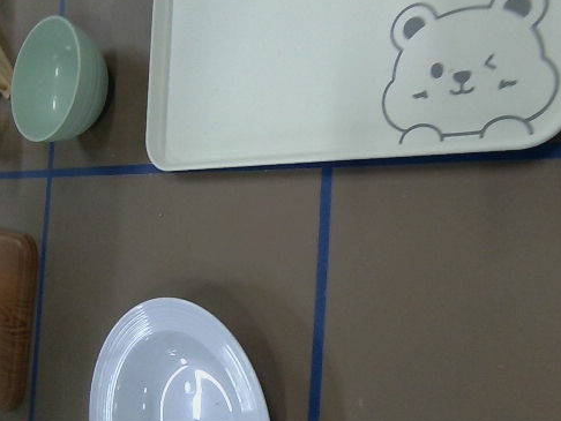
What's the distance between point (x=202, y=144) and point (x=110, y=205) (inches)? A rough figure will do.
6 in

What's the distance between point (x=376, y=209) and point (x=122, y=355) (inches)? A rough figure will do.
11 in

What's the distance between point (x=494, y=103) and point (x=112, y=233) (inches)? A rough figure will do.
16 in

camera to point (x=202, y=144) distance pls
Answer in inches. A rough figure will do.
20 in

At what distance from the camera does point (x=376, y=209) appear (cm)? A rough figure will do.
39 cm

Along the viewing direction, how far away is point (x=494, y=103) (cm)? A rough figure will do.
34 cm

